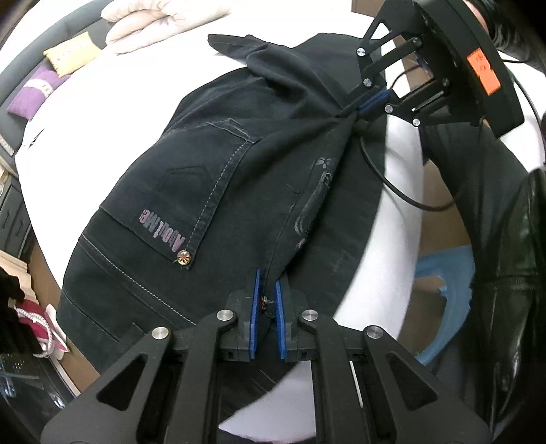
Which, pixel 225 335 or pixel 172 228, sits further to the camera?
pixel 172 228

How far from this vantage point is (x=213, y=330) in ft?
0.237

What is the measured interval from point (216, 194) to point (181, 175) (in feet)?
0.123

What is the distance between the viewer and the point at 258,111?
21.1 centimetres

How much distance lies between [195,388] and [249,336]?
0.106 ft

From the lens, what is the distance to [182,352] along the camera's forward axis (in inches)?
2.56

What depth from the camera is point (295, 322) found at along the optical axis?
0.268 feet

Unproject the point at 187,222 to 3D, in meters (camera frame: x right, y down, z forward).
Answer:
(-0.064, -0.001, 0.159)

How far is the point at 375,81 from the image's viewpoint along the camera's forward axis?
4.89 inches

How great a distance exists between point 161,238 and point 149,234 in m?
0.013

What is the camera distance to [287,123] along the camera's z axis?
7.62 inches

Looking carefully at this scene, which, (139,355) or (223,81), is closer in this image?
(139,355)

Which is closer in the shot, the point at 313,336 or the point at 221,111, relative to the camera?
the point at 313,336

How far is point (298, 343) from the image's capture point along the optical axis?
0.070m

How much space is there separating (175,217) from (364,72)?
0.191 meters

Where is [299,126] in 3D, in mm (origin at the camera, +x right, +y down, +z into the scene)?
(30, -95, 191)

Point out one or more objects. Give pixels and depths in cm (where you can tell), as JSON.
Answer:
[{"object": "folded duvet", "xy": [153, 20]}, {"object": "black pants", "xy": [212, 191], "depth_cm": 17.0}, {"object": "bed", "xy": [113, 99]}]

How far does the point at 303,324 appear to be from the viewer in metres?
0.078
